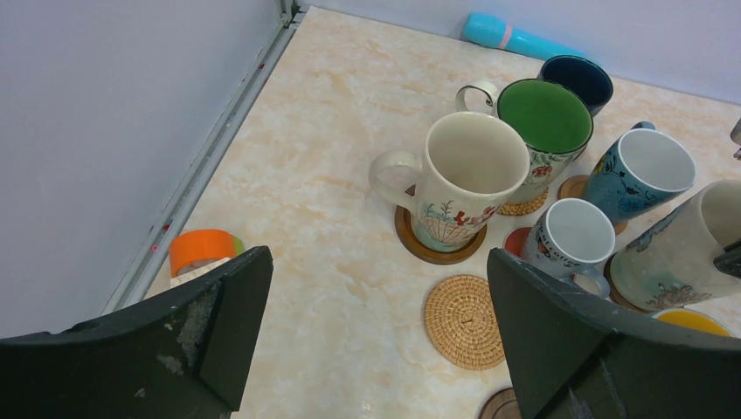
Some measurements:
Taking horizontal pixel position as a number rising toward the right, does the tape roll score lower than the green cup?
yes
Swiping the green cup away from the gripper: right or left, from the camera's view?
right
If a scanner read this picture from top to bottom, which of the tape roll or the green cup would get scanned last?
the tape roll
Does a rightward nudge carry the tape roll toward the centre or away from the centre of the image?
toward the centre
